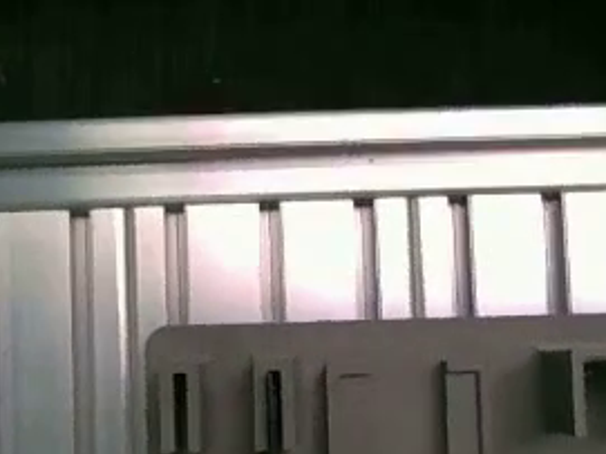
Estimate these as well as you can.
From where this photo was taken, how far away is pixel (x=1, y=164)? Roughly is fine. Estimated at 377 mm.
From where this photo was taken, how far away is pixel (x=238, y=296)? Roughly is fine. Estimated at 368 mm.
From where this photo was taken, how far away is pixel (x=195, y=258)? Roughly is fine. Estimated at 370 mm.
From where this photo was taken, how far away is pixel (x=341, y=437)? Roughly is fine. Estimated at 343 mm.
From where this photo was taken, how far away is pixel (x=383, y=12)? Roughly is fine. Estimated at 1248 mm.
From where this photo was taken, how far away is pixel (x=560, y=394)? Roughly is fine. Estimated at 336 mm.
